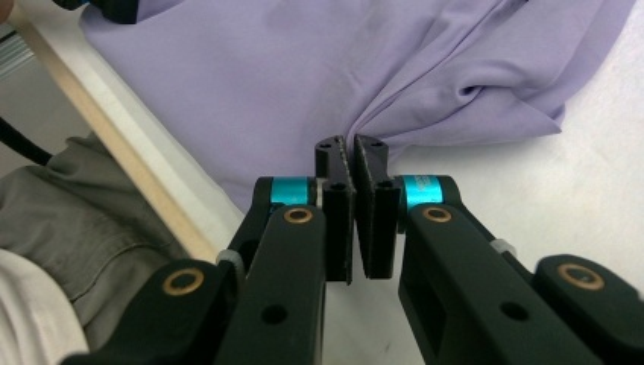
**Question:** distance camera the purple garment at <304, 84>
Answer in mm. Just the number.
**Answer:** 128

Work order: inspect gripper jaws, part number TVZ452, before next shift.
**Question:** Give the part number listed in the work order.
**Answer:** TVZ452

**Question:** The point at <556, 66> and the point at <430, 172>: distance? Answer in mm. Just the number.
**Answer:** 51

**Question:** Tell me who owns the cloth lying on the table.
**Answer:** The photo can't show who owns the cloth.

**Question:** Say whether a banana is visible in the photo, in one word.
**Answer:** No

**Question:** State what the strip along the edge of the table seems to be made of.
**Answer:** The strip along the table's edge seems to be made of wood.

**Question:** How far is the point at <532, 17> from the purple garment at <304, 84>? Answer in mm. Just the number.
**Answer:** 85

